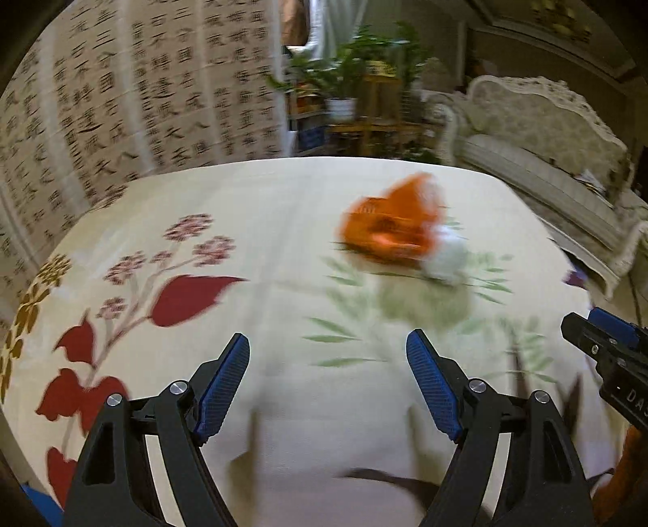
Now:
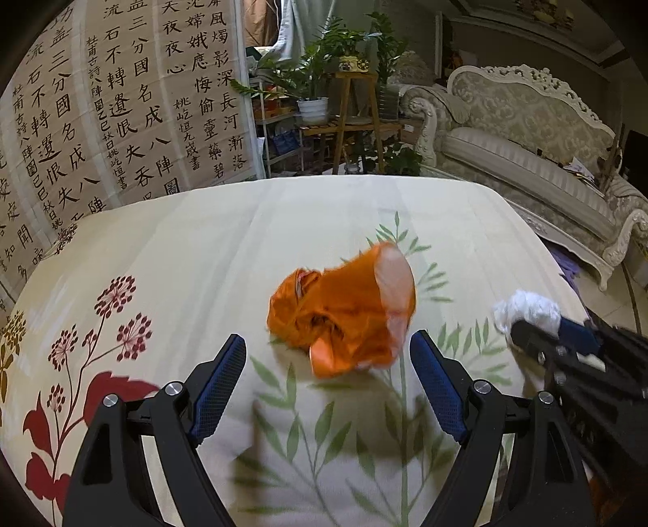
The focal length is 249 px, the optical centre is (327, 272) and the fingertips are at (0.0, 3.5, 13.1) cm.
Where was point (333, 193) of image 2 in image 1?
[371, 172]
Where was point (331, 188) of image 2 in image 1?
[369, 167]
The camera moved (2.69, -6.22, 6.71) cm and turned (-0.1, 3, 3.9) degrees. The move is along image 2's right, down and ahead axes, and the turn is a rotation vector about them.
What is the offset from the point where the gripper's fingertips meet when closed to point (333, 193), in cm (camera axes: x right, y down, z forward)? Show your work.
Same point in image 1: (371, 172)
Lens distortion: too large to triangulate
Estimated depth ≈ 27.0 cm
Right of the camera ≈ 0.7 cm
Down from the camera ≈ -8.8 cm
From the fingertips = (right, down, depth) - fingertips = (0.7, -8.8, 27.0) - (0.0, 3.5, 13.1) = (0.7, -12.3, 13.9) cm
Between the fingers? no
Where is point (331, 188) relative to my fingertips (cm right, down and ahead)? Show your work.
Same point in image 1: (369, 167)
Lens distortion: too large to triangulate
Estimated depth ≈ 28.0 cm
Right of the camera ≈ 0.5 cm
Down from the camera ≈ -9.8 cm
From the fingertips = (right, down, depth) - fingertips = (0.5, -9.8, 28.0) - (0.0, 3.5, 13.1) = (0.5, -13.3, 14.9) cm
Between the fingers? no
